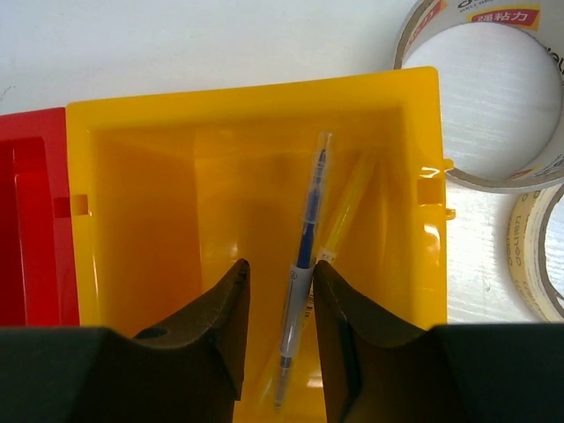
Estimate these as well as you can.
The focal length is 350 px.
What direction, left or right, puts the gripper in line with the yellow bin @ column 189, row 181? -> I'm going with left.
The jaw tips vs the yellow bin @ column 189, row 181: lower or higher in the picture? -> In the picture, the jaw tips appear lower than the yellow bin @ column 189, row 181.
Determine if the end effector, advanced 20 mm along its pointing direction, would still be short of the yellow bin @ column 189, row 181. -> Yes
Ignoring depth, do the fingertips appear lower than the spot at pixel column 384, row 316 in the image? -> No.
